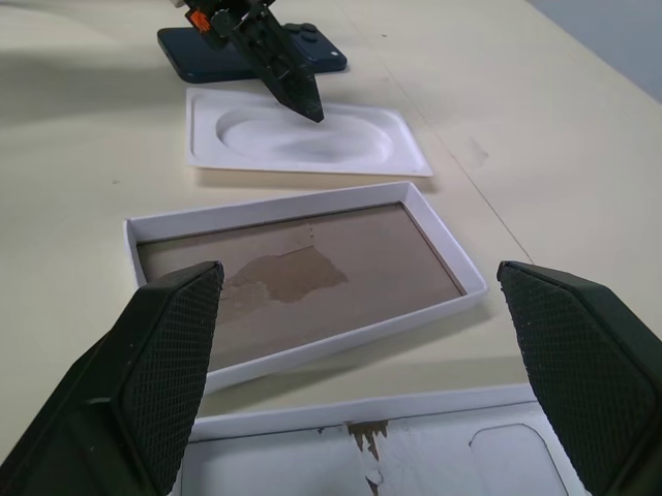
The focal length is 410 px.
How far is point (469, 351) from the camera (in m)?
0.222
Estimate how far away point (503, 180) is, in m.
0.342
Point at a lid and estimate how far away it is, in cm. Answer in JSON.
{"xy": [139, 381], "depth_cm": 6.0}
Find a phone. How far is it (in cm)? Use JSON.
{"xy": [199, 62], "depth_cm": 32.6}
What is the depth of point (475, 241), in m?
0.284
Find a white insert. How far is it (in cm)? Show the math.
Pixel: (238, 129)
Edges: (187, 126), (417, 145)
Size in the image = √((417 - 187)² + (145 - 126)²) = 231 px
True size ≈ 18.0 cm
Distance from the camera = focal length · true size / size in the image = 410 · 18.0 / 231 = 31.9 cm
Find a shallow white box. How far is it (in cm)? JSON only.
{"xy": [171, 226], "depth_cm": 21.7}
